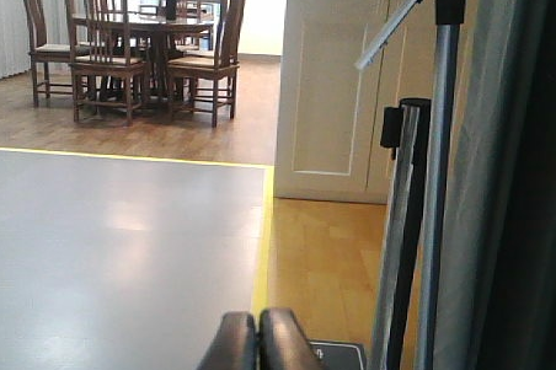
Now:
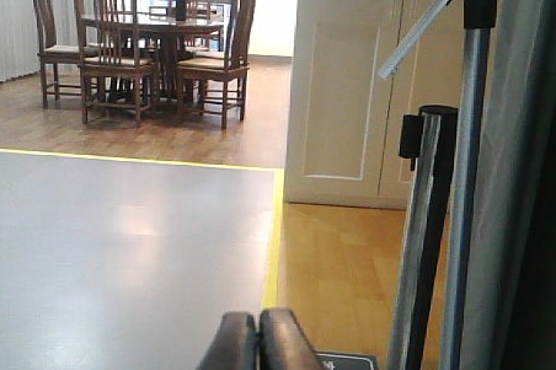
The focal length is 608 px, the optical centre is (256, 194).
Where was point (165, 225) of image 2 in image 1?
[157, 221]
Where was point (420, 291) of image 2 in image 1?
[401, 275]
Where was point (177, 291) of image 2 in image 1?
[170, 284]
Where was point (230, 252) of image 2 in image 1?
[221, 246]
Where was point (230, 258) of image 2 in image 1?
[221, 252]
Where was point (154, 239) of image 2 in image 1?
[146, 234]
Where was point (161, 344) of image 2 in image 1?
[155, 335]
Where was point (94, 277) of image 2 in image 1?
[87, 271]
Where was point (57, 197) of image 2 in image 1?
[49, 194]
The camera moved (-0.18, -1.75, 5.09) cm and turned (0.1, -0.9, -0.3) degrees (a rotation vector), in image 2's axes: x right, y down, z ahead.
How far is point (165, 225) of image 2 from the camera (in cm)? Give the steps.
Same point in image 1: (157, 221)
Lens distortion: small
Corrected for the turn = (157, 221) rotated by (-0.1, 0.9, 0.3) degrees = (167, 222)
Disparity in y = 222 − 225 = -3 px, too small to triangulate
Depth ≈ 273.6 cm
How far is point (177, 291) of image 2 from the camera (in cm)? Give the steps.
Same point in image 1: (170, 284)
Lens distortion: small
Corrected for the turn = (170, 284) rotated by (-0.1, 0.9, 0.3) degrees = (179, 284)
Disparity in y = 284 − 291 = -7 px, too small to triangulate
Depth ≈ 215.6 cm
